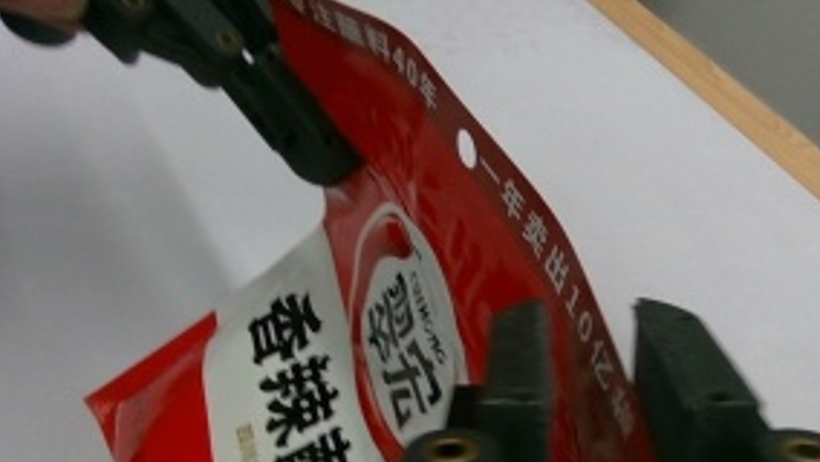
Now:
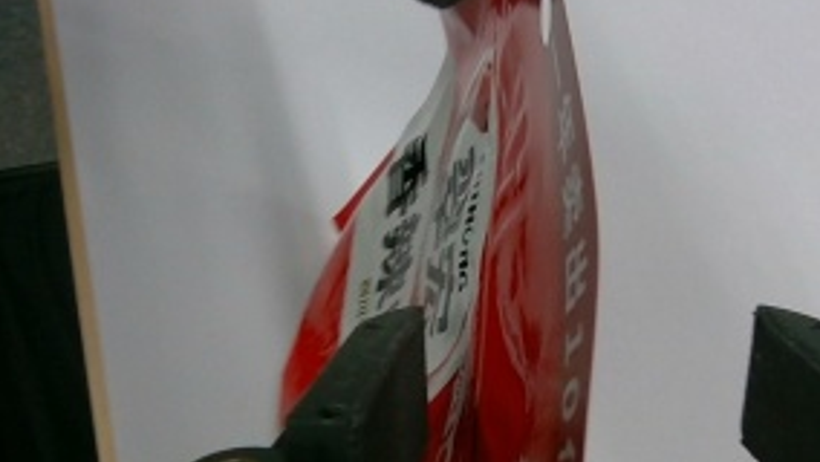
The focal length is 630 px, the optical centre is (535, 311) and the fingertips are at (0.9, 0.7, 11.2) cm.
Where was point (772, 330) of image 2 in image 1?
[642, 322]
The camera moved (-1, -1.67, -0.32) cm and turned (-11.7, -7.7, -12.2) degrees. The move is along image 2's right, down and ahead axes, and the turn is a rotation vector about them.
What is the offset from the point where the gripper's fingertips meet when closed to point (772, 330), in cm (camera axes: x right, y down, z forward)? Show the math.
Match in image 1: (642, 322)
Lens distortion: small
Corrected for the turn = (642, 322) rotated by (11.7, 7.7, 12.2) degrees = (743, 224)
Shift in y = 224 - 330 = -106 px
Pixels from centre = 224 - 311 = -87 px
Depth = (focal length × move down - pixels from centre × move ahead) / shift = (630 × (-1.67) - (-87) × (-0.32)) / (-106) = (-1052.1 - 27.84) / (-106) = -1079.94 / (-106) = 10.2 cm
Right of the camera = (x - centre x) × depth / focal length = (772 - 535) × 10.2 / 630 = 3.8 cm
Down from the camera = (y - centre y) × depth / focal length = (330 - 311) × 10.2 / 630 = 0.3 cm
Offset = (right, down, depth) - fingertips = (3.8, 0.3, 10.2) - (0.9, 0.7, 11.2) = (2.9, -0.4, -1.0) cm
Between the fingers? maybe
